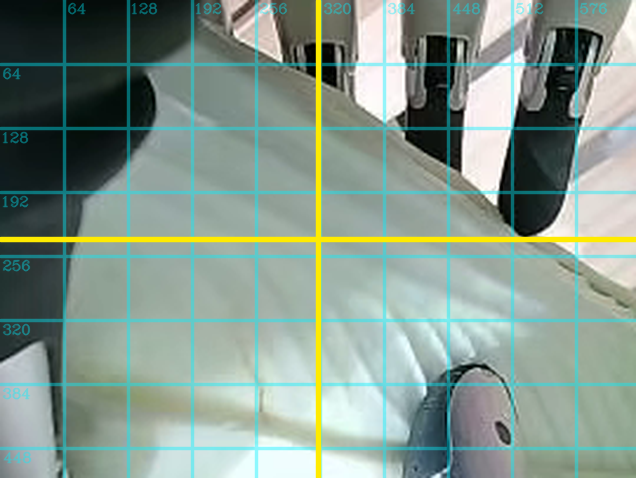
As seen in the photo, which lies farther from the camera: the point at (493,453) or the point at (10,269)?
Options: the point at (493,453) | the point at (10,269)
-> the point at (493,453)
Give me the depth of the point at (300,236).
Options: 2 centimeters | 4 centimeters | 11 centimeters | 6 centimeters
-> 11 centimeters
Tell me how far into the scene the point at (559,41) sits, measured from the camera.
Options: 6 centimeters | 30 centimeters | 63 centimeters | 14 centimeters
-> 14 centimeters
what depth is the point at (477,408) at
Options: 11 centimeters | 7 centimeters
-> 11 centimeters
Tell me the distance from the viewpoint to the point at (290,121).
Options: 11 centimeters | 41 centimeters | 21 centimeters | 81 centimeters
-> 11 centimeters
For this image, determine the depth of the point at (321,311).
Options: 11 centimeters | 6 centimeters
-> 11 centimeters
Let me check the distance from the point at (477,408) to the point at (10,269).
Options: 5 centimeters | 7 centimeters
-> 7 centimeters
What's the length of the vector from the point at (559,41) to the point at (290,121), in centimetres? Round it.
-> 6 centimeters
